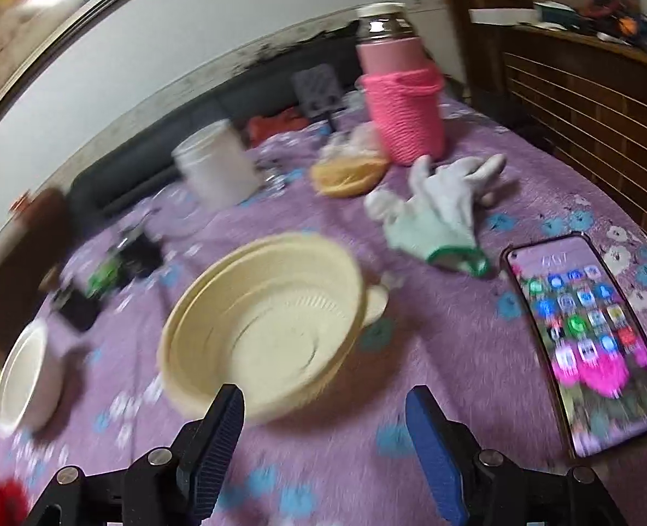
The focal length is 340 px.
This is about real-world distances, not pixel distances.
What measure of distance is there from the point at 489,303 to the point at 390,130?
22.0 centimetres

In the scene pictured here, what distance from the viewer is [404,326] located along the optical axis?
21.1 centimetres

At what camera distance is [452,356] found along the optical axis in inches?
7.28

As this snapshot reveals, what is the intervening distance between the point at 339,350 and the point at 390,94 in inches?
10.48

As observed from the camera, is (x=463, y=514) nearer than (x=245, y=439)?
Yes

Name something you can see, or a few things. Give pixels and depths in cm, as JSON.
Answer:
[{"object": "pale work glove", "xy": [443, 215], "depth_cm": 24.8}, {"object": "lit smartphone", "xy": [591, 346], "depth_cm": 14.3}, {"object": "pink knitted bottle sleeve", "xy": [405, 111], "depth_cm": 31.4}, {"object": "cream ribbed plastic bowl", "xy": [263, 324], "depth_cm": 25.8}]

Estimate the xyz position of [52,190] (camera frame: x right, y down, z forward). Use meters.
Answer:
(-1.530, -0.473, 1.424)

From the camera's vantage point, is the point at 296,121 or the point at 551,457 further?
the point at 296,121

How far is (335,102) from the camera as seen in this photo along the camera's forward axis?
0.450 m

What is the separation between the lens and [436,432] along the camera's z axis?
81 mm

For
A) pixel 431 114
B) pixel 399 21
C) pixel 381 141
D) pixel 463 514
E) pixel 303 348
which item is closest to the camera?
pixel 463 514

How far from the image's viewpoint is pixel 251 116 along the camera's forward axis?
4.227ft

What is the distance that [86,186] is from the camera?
1.344 meters

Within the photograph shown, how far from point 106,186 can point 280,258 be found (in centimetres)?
152.6

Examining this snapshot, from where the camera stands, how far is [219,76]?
1.374 meters

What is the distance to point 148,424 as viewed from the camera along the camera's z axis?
8.72 inches

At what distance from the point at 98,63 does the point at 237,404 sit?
1867 millimetres

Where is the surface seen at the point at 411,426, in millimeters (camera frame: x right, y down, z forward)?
(30, 54, 100)
